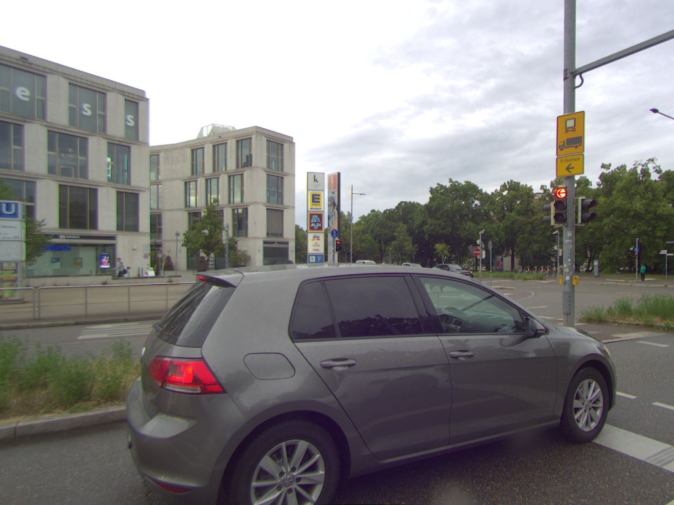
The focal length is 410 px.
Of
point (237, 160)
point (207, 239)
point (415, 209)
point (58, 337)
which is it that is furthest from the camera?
point (415, 209)

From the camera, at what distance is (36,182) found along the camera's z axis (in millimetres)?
33307

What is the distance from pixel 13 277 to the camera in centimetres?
1676

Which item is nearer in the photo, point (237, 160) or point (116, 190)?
point (116, 190)

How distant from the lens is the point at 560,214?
5210cm

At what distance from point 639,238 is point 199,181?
174 feet

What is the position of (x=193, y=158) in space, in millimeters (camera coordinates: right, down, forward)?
(-18420, -11810, 55468)

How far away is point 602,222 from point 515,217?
1227cm

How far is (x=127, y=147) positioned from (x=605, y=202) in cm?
5289

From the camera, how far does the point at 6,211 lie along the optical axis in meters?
16.7

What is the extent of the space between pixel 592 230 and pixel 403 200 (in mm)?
30715

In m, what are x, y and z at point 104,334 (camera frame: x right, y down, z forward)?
(-5.21, 1.78, 9.74)

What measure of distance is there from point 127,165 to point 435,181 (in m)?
41.8

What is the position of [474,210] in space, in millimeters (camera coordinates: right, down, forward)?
(20294, -5957, 59936)

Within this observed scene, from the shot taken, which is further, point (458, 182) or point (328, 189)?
point (458, 182)

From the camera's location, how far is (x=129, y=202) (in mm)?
38746

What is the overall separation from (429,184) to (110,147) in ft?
142

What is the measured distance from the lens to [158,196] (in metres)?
67.0

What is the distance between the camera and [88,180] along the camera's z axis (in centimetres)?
3591

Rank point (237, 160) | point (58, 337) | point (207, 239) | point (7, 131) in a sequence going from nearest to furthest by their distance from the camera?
point (58, 337)
point (207, 239)
point (7, 131)
point (237, 160)

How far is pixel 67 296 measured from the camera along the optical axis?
18221 mm

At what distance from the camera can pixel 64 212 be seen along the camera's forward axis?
34.9 meters

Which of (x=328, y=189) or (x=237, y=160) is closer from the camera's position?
(x=328, y=189)
